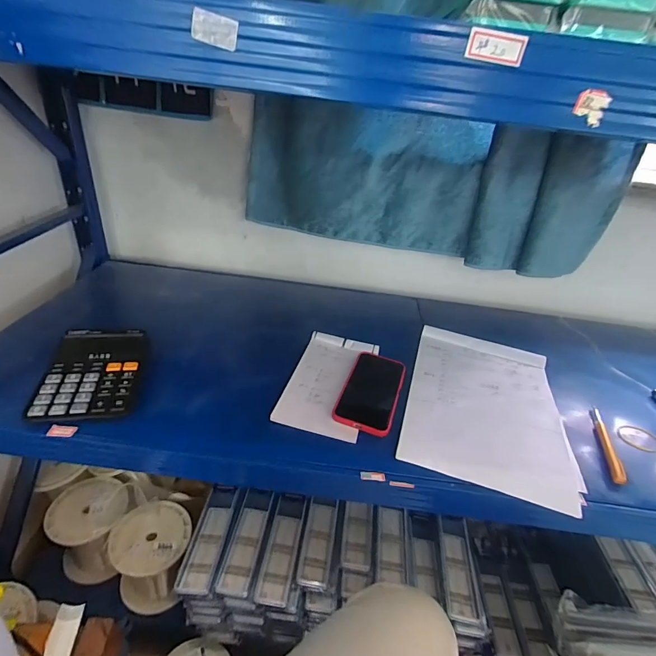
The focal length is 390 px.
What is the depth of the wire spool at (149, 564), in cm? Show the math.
Edges: (150, 501), (150, 615)
Actual span across the view: about 21.6 cm
Span in pixels = 615 - 501 = 114 px
Depth = focal length * actual span / span in pixels = 390 * 21.6 / 114 = 73.9 cm
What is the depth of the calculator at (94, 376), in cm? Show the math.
Edges: (25, 418), (147, 335)
Actual span across the view: about 19.6 cm
Span in pixels = sqrt((147 - 25)^2 + (418 - 335)^2) = 148 px
Depth = focal length * actual span / span in pixels = 390 * 19.6 / 148 = 51.6 cm
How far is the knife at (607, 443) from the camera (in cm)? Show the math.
Edges: (595, 408), (621, 486)
Actual span across the view: about 11.0 cm
Span in pixels = sqrt((621 - 595)^2 + (486 - 408)^2) = 82 px
Depth = focal length * actual span / span in pixels = 390 * 11.0 / 82 = 52.3 cm
